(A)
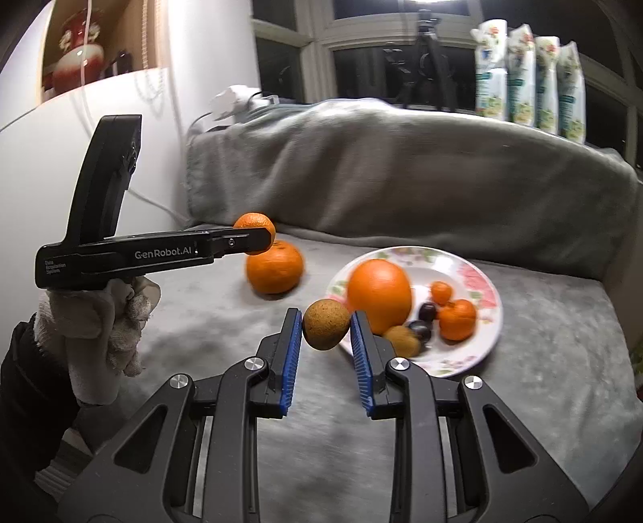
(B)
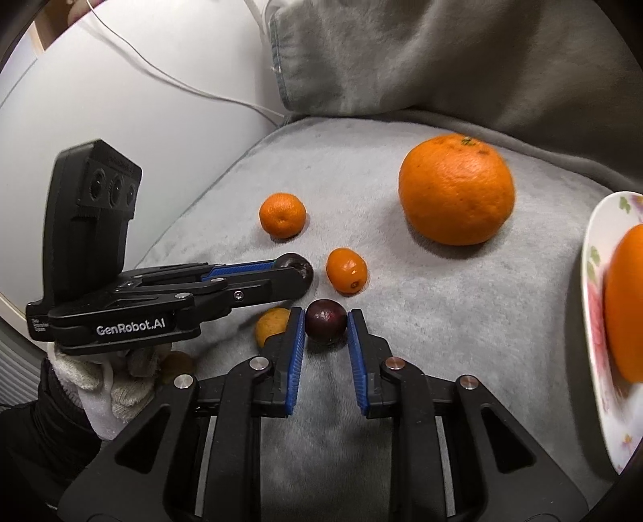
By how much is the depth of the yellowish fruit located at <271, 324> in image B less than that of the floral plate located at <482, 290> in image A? 9.4 centimeters
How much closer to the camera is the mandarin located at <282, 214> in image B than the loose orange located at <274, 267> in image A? 9.2 centimeters
